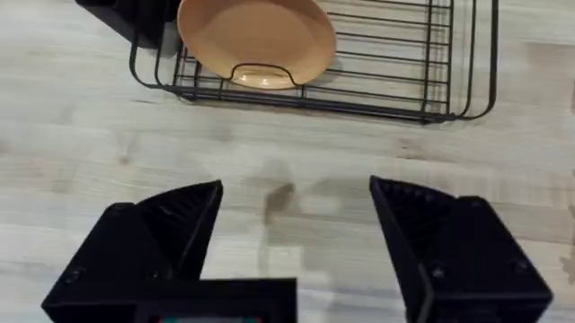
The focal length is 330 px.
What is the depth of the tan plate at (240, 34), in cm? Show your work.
Real size ≈ 17.5 cm
Edges: (185, 44), (334, 44)
Apparent size = 334 - 185 = 149 px
Distance from the camera = focal length * real size / apparent size = 330 * 17.5 / 149 = 38.8 cm
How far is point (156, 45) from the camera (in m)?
0.429
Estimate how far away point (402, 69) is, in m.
0.463
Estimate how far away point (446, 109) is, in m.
0.451
